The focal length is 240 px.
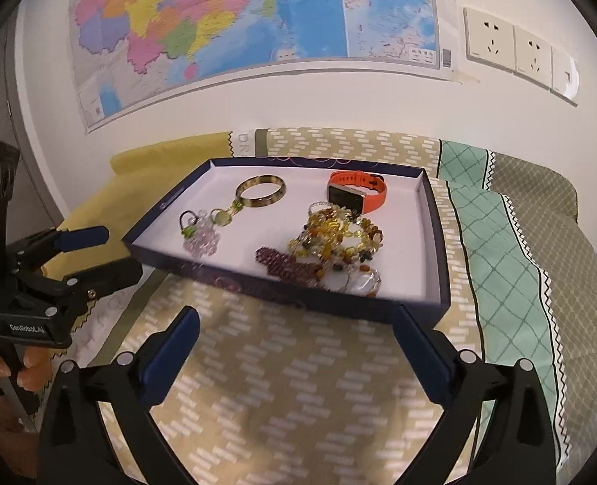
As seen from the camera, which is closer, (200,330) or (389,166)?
(200,330)

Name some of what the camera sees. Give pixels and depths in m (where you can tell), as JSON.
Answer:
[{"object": "orange watch", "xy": [358, 193], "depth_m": 0.227}, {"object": "shallow dark-blue tray", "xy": [436, 230], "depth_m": 0.180}, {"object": "purple bead bracelet", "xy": [290, 266]}, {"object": "brown-yellow bangle", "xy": [260, 191]}]

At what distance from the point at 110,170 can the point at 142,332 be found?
2.253 ft

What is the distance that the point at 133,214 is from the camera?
0.30 m

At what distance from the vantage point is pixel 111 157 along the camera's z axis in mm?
528

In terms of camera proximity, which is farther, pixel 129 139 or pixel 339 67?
pixel 129 139

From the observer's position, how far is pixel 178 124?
40.9cm

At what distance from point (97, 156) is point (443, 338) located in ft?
3.01

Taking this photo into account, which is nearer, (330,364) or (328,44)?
(330,364)

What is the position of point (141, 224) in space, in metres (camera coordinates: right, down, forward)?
(-0.177, -0.020, 0.230)

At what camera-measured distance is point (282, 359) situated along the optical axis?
14.3cm

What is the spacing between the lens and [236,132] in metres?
0.38

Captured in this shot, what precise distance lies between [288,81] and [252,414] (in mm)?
403

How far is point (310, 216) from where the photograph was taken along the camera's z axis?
9.41 inches

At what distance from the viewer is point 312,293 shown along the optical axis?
15.1 cm

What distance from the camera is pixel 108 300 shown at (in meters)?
0.19

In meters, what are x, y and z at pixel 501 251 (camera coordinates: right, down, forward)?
(0.199, 0.010, 0.173)

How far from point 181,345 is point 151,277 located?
0.16 metres
